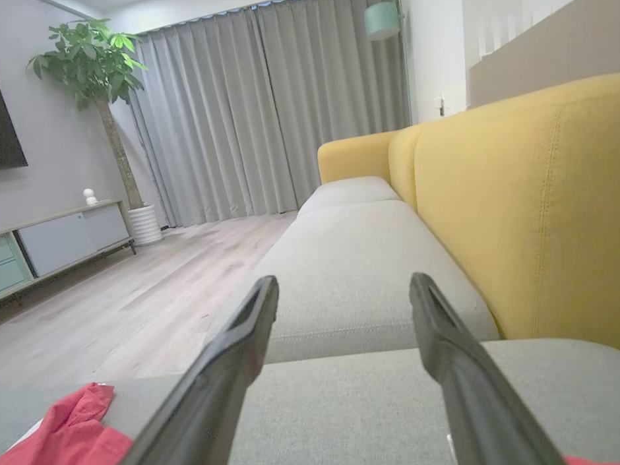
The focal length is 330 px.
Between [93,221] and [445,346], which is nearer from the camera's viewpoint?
[445,346]

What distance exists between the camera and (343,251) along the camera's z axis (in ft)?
2.786

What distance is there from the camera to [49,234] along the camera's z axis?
2.255 meters

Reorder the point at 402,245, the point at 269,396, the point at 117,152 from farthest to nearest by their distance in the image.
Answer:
1. the point at 117,152
2. the point at 402,245
3. the point at 269,396

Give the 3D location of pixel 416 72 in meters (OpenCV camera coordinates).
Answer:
(0.910, -1.359, 2.798)

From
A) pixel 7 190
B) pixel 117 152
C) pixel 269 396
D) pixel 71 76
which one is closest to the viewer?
pixel 269 396

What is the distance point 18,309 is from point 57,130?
1.487 m

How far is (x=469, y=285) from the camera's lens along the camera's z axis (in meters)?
0.613

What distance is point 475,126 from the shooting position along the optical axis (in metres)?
0.689

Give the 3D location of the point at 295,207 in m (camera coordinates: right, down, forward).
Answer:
(-0.156, -0.281, 3.773)

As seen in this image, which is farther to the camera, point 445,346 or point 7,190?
point 7,190

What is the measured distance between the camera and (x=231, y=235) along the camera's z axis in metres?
3.018

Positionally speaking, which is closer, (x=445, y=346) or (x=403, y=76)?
(x=445, y=346)

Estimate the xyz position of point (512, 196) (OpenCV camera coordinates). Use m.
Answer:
(0.316, -0.056, 0.484)

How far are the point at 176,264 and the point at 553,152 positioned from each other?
2430 mm

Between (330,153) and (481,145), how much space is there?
2.229m

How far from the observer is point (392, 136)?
2611 mm

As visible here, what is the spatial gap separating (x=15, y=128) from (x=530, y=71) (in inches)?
124.48

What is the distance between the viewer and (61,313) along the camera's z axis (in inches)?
73.75

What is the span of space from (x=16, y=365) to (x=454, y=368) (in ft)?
6.180

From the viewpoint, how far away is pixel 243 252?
7.877 feet

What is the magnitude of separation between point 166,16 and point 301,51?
1.382 m

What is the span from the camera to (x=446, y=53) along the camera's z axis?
71.28 inches
